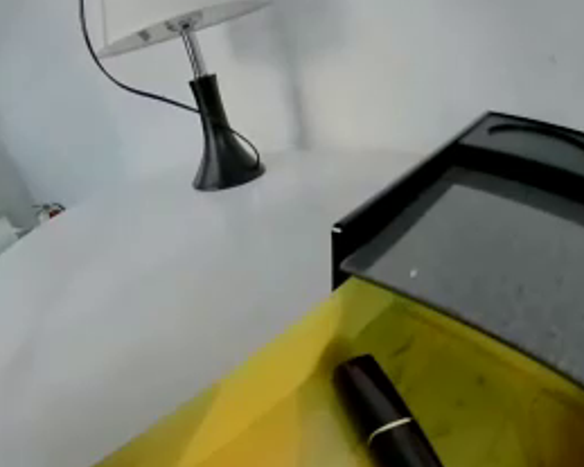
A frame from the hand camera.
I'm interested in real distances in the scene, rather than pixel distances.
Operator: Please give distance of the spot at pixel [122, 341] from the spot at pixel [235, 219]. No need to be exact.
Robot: Just about 19 cm.
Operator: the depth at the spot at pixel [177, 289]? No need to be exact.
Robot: It's roughly 27 cm from the lens.
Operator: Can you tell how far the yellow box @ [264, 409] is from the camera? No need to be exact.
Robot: That's 15 cm.
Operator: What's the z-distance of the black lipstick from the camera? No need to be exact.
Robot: The black lipstick sits about 13 cm away.
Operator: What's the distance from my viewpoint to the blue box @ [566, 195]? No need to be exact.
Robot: This image doesn't seem to have a blue box in it.
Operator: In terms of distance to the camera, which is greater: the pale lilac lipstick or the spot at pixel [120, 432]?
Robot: I don't see a pale lilac lipstick.
